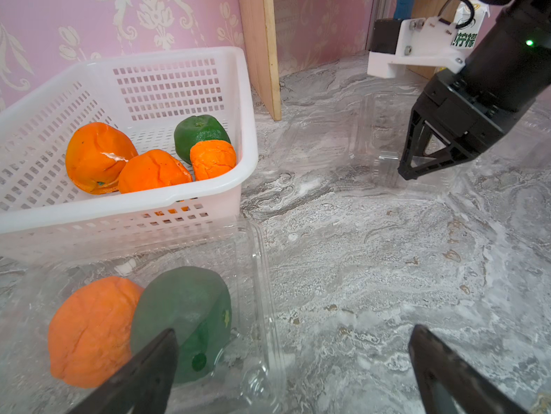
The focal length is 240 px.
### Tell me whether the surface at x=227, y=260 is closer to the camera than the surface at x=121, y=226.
no

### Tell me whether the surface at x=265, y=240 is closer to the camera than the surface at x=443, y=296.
no

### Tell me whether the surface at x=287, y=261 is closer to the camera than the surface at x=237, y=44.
yes

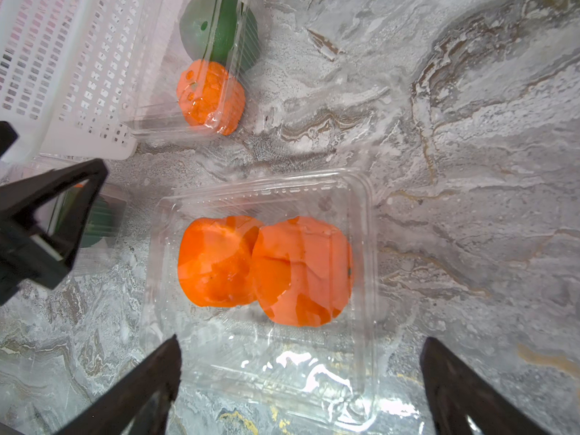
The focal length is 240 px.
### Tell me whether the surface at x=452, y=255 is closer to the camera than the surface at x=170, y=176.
yes

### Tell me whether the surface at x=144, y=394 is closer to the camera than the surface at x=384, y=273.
yes

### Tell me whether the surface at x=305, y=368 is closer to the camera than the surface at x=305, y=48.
yes

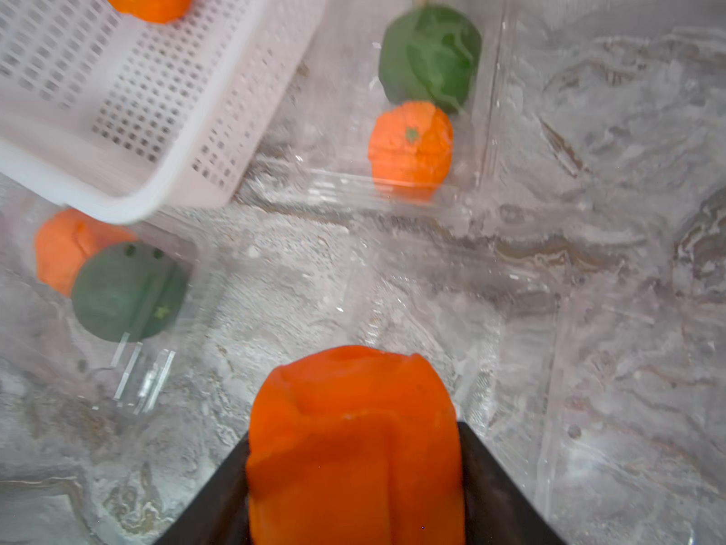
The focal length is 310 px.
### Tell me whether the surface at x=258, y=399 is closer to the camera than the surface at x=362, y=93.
yes

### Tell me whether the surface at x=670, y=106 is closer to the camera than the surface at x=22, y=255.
yes

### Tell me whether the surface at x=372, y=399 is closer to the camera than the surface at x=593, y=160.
yes

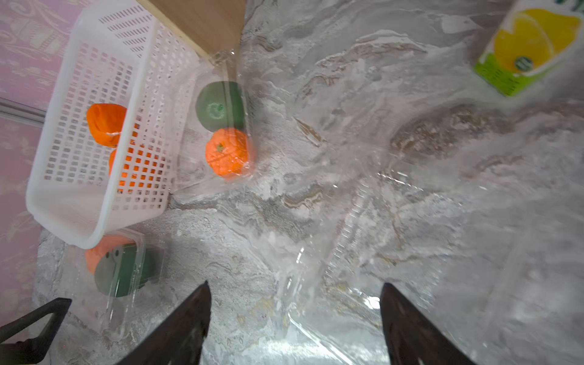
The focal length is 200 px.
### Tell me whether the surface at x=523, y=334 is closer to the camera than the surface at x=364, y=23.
yes

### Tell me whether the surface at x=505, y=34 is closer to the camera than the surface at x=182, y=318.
no

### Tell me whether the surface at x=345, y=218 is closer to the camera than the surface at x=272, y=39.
yes

